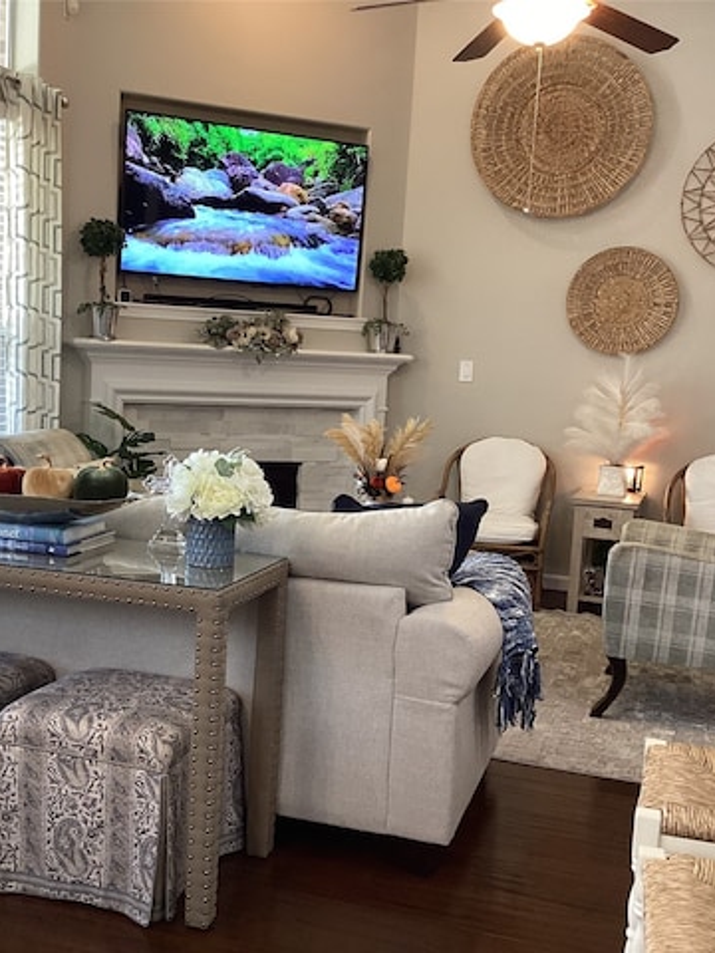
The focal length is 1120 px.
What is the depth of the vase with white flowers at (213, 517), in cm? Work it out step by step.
Edges: (219, 450), (219, 572)
True size: about 30.5 cm
Apparent size = 572 - 450 = 122 px
Distance = focal length * true size / apparent size = 1120 * 30.5 / 122 = 280.0 cm
